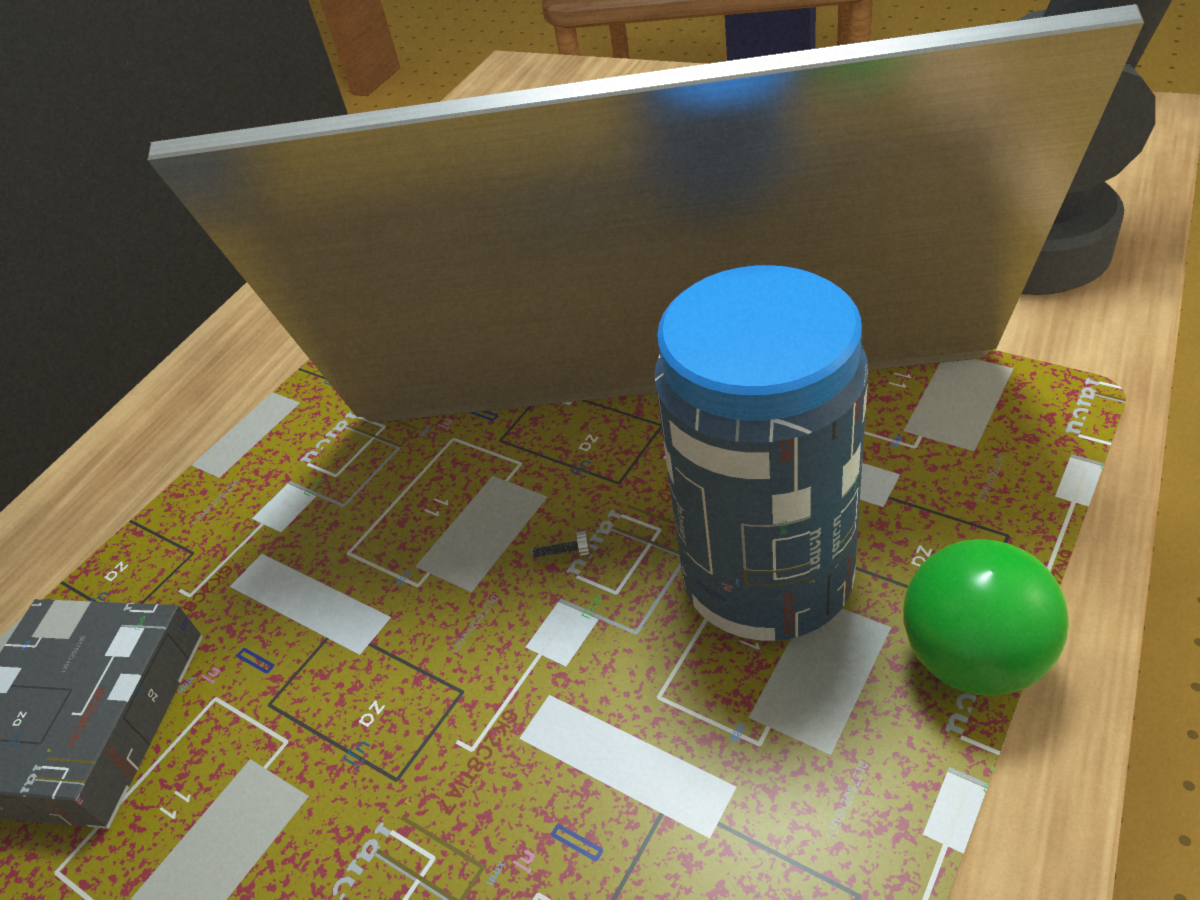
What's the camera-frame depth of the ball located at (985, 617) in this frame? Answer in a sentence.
The photo places the ball located at (985, 617) at a depth of 33.6 centimeters.
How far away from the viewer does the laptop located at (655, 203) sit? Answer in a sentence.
The range from the camera to the laptop located at (655, 203) is 37.5 centimeters.
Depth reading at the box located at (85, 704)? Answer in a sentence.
The box located at (85, 704) lies at roughly 39.6 centimeters from the camera.
